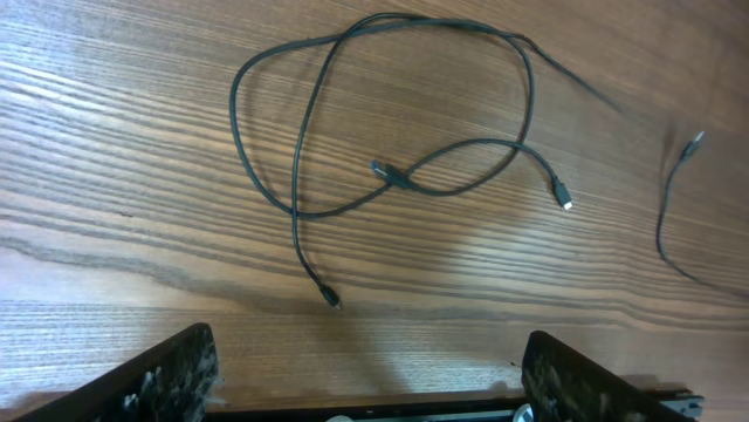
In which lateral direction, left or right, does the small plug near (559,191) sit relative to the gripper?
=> right
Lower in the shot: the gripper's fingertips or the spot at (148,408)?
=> the spot at (148,408)
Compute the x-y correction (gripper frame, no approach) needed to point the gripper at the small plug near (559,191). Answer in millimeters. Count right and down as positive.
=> [192, 82]
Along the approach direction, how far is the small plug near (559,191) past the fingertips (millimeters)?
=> 292
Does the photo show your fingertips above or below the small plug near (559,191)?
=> below
